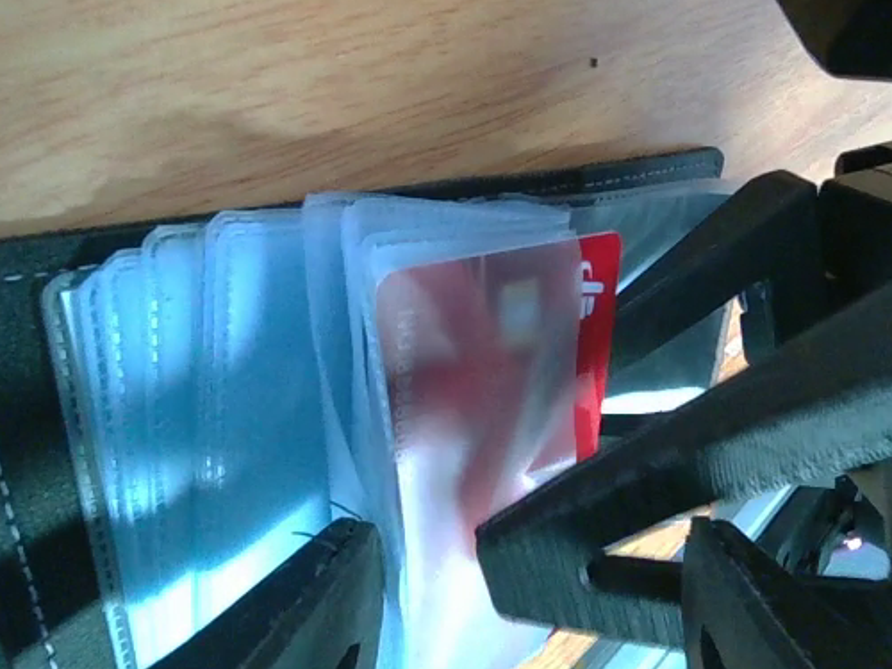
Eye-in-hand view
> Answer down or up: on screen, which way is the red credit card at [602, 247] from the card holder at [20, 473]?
up
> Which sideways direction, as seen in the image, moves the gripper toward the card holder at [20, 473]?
left
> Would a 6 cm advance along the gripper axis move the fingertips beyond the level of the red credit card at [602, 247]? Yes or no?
yes
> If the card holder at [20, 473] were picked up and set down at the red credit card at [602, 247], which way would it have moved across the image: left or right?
right
